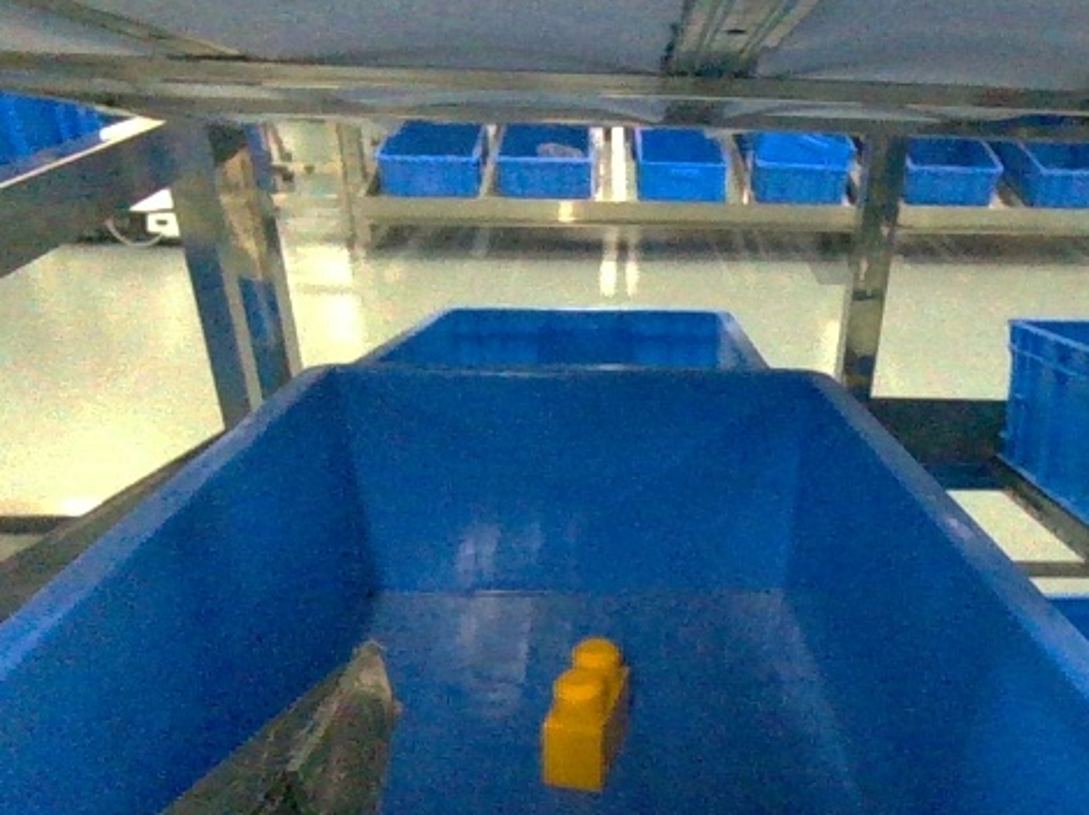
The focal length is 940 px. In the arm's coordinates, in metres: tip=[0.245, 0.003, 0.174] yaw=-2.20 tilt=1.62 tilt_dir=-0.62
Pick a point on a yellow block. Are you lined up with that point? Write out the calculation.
Yellow block: pixel (591, 688)
Where the gripper would land if lowered vertically: below the picture
Offset right in the picture ~ -0.052 m
Offset up in the picture ~ 0.295 m
Picture right, in the arm's axes = (cos(yaw), sin(yaw)) = (cos(-2.20), sin(-2.20)) = (-0.589, -0.808)
Picture up, in the arm's axes = (-sin(yaw), cos(yaw)) = (0.808, -0.589)
Move = offset right * picture right + offset up * picture up = -0.052 * (-0.589, -0.808) + 0.295 * (0.808, -0.589) = (0.269, -0.132) m
New position = tip + move = (0.245, 0.003) + (0.269, -0.132) = (0.514, -0.129) m
Length of the move = sqrt(0.269**2 + (-0.132)**2) = 0.300 m
Lined up (within 0.02 m)? 0.300 >= 0.02, so no
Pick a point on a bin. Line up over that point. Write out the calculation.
Bin: pixel (881, 809)
Where the gripper would land if lowered vertically: below the picture
Offset right in the picture ~ 0.096 m
Offset up in the picture ~ 0.259 m
Picture right, in the arm's axes = (cos(yaw), sin(yaw)) = (cos(-2.20), sin(-2.20)) = (-0.589, -0.808)
Picture up, in the arm's axes = (-sin(yaw), cos(yaw)) = (0.808, -0.589)
Move = offset right * picture right + offset up * picture up = 0.096 * (-0.589, -0.808) + 0.259 * (0.808, -0.589) = (0.153, -0.230) m
New position = tip + move = (0.245, 0.003) + (0.153, -0.230) = (0.398, -0.227) m
Length of the move = sqrt(0.153**2 + (-0.230)**2) = 0.276 m
Lined up before the move (within 0.02 m)? 0.276 >= 0.02, so no
